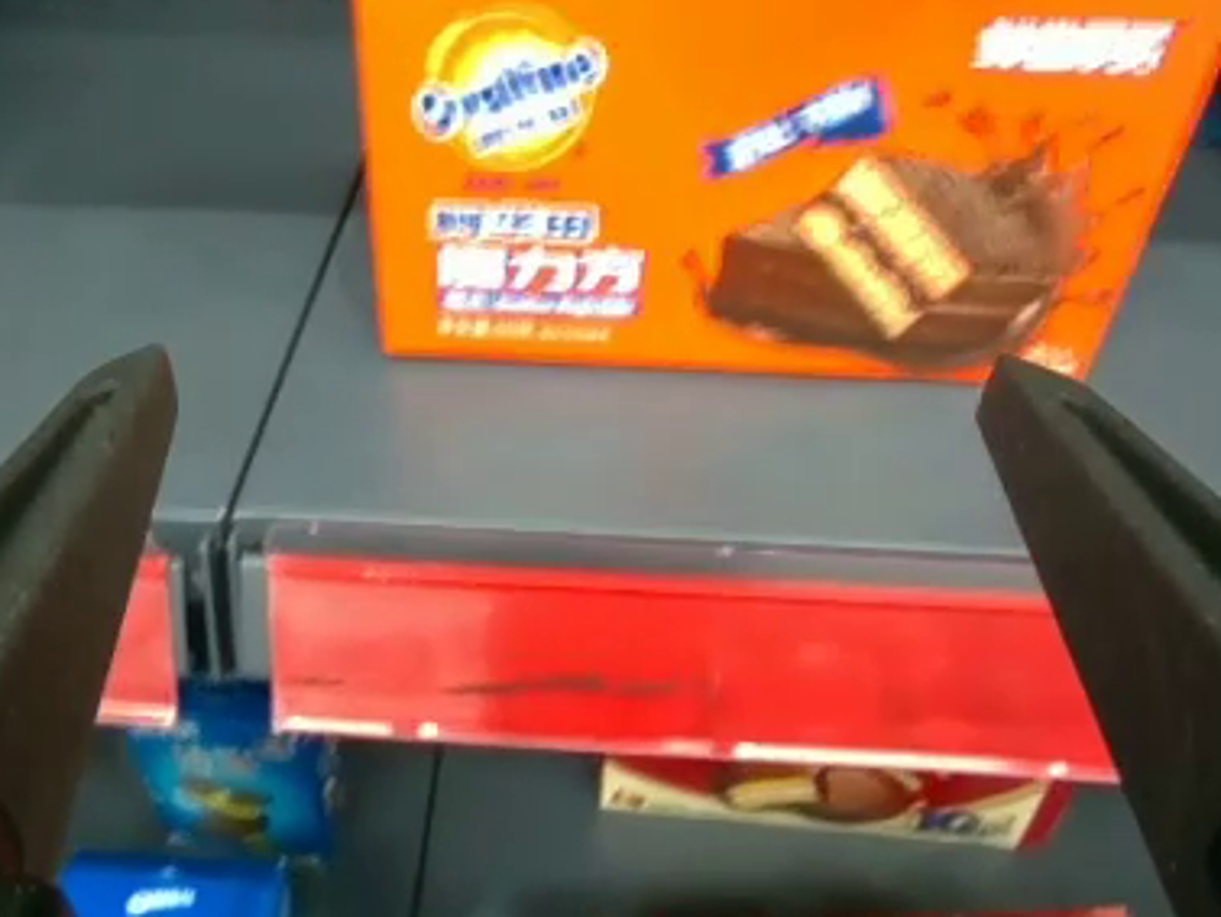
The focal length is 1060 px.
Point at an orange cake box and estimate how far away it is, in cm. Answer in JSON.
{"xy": [778, 137], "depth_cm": 22.9}
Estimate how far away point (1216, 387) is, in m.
0.263
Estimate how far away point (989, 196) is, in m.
0.233
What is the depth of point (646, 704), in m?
0.235
